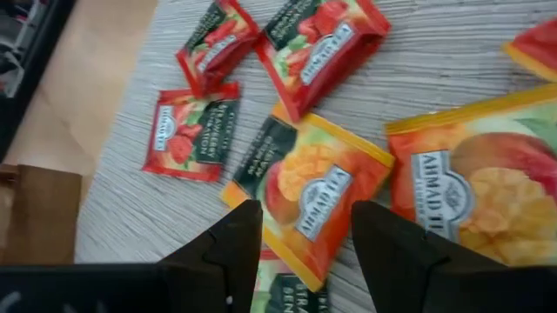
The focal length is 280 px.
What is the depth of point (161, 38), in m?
0.258
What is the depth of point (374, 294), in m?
0.086
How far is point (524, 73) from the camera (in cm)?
9.5
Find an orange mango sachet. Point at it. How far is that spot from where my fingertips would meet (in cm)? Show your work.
Where the fingertips would meet: pixel (307, 206), depth ~ 10.9 cm
Orange mango sachet: pixel (315, 200), depth ~ 12.3 cm
Ahead = object depth - fingertip depth = 12.3 - 10.9 = 1.4 cm
Right of the fingertips ~ 0.5 cm
Down from the fingertips ~ 0.0 cm
Distance = sqrt(ahead**2 + right**2 + down**2) = sqrt(1.4**2 + 0.5**2 + 0.0**2) = 1.5 cm
